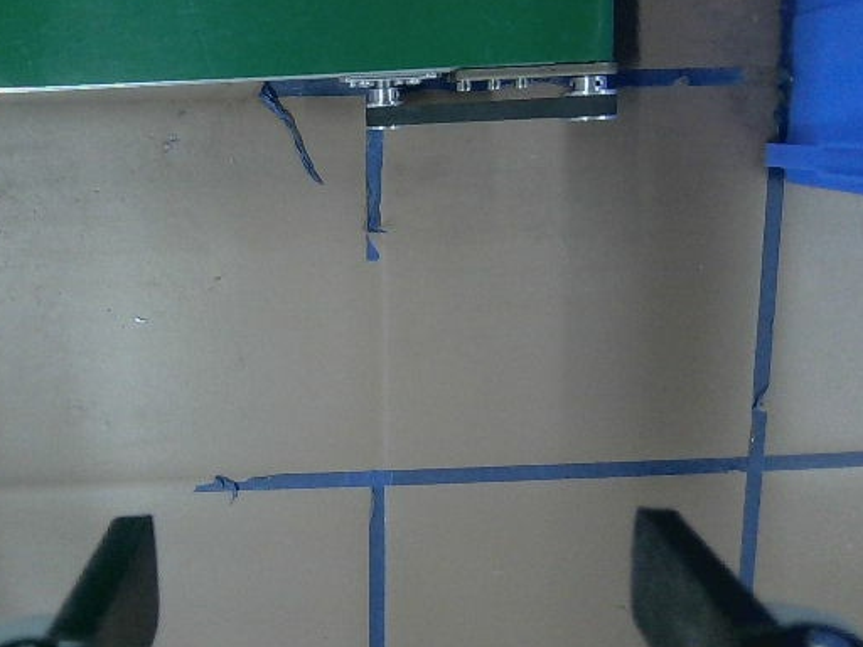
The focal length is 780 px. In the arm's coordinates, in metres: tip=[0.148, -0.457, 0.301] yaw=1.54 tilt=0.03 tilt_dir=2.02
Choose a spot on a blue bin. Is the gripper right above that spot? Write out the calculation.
Blue bin: pixel (825, 150)
Spot straight below the gripper: (339, 295)
Gap right in the image ≈ 0.253 m
Gap up in the image ≈ 0.079 m
Image right, in the arm's axes = (cos(yaw), sin(yaw)) = (cos(1.54), sin(1.54)) = (0.031, 1.000)
Image up, in the arm's axes = (-sin(yaw), cos(yaw)) = (-1.000, 0.031)
Move = gap right · image right + gap up · image up = 0.253 · (0.031, 1.000) + 0.079 · (-1.000, 0.031) = (-0.071, 0.255) m
Target = tip + move = (0.148, -0.457) + (-0.071, 0.255) = (0.077, -0.202) m
Distance to move = √((-0.071)² + 0.255²) = 0.265 m
Lined up (within 0.02 m)? 0.265 ≥ 0.02, so no
